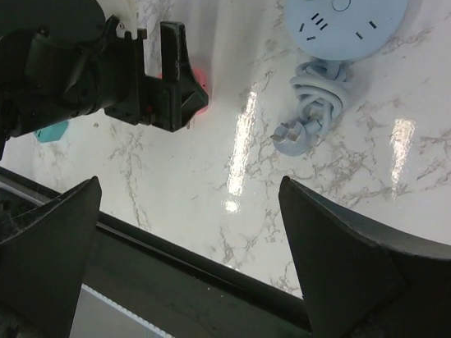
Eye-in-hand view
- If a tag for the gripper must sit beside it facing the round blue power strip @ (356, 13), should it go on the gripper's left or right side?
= right
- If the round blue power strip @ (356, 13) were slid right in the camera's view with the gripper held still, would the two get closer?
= no
